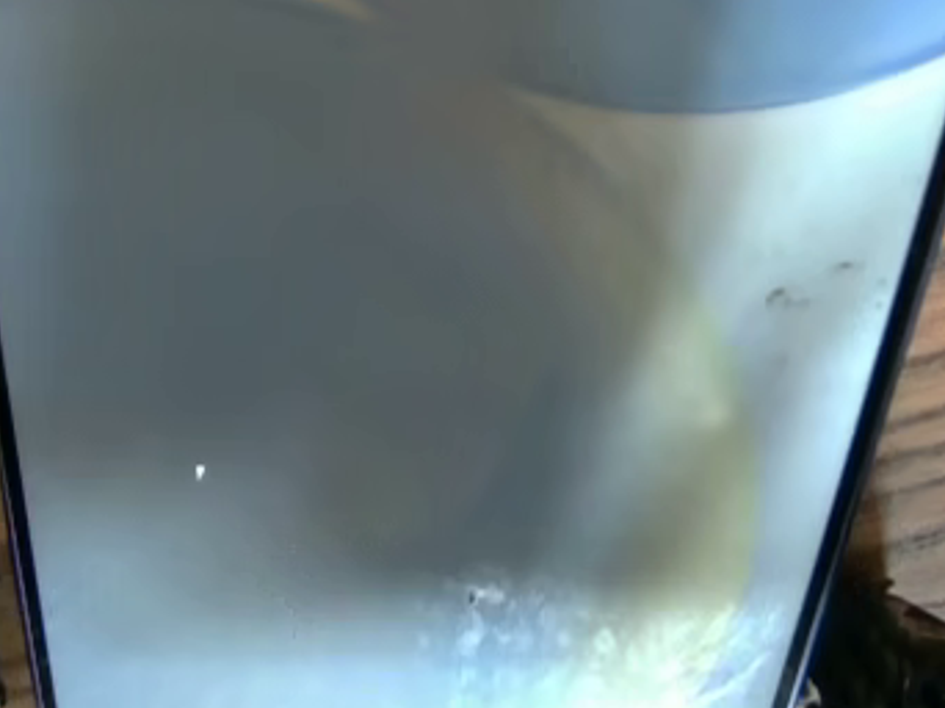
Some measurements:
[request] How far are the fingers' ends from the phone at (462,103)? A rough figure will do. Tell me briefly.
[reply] It measures 0.06 m.
